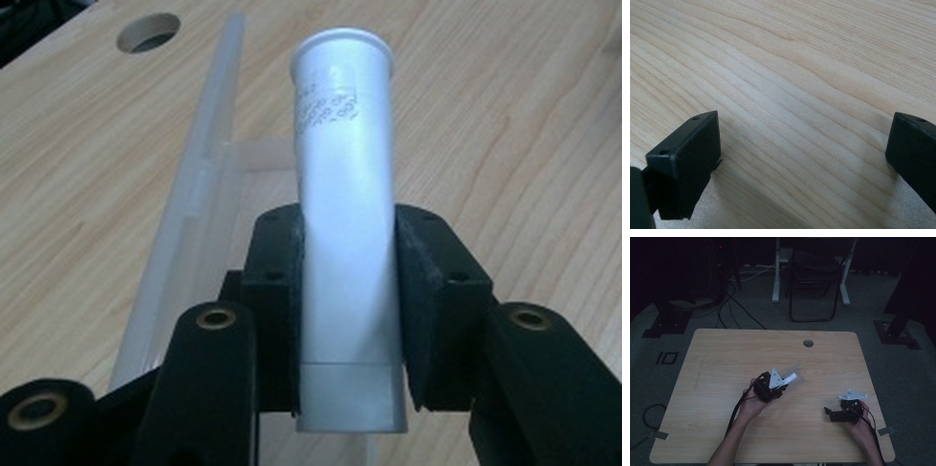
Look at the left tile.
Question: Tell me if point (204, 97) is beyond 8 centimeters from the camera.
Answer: yep

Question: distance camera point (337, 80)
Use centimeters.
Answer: Depth: 11.2 centimeters.

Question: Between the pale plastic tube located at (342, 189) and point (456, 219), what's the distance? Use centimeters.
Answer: They're about 12.0 centimeters apart.

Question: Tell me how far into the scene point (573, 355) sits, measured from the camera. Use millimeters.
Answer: It's about 65 millimeters away.

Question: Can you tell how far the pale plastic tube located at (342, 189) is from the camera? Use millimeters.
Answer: It's roughly 100 millimeters from the lens.

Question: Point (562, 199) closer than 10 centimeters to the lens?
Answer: nope

